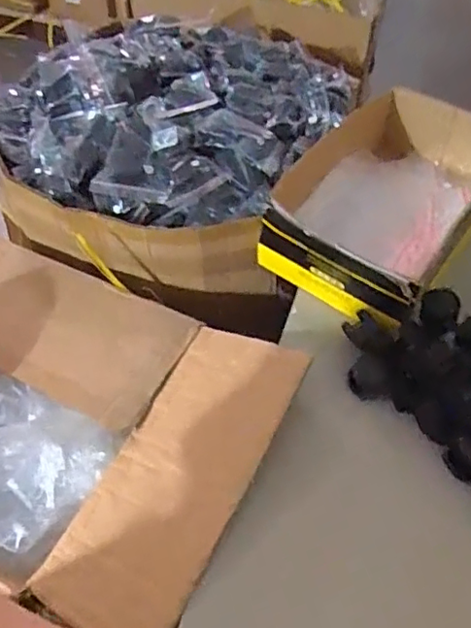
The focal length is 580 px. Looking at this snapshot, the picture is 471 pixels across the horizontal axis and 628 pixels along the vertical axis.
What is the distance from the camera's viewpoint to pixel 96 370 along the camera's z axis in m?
0.706

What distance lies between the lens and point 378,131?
828 millimetres

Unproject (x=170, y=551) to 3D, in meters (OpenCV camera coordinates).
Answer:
(-0.060, 0.219, 0.555)

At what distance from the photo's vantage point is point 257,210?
780 mm

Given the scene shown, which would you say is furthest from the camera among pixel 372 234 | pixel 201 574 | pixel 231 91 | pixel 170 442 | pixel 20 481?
pixel 231 91

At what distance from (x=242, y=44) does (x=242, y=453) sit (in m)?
0.697

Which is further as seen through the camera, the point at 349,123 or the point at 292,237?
the point at 349,123

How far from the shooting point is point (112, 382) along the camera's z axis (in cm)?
69.3

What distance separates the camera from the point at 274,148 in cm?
78.4

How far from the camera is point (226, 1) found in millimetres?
1068

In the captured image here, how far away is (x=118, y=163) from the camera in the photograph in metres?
0.768

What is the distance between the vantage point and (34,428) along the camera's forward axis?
678 mm

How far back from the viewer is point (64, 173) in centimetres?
77.3

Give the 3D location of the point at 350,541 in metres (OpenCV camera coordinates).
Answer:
(0.110, 0.218, 0.569)

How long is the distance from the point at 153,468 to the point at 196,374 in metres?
0.119

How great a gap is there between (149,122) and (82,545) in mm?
540

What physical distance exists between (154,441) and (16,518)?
0.579 ft

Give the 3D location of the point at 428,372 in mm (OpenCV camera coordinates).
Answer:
(206, 62, 619)

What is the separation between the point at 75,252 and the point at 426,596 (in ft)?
2.008

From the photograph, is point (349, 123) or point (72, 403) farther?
point (349, 123)

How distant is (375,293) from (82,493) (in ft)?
1.295

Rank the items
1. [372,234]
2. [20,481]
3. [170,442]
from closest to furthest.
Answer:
1. [170,442]
2. [20,481]
3. [372,234]

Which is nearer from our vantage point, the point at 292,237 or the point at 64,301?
the point at 292,237
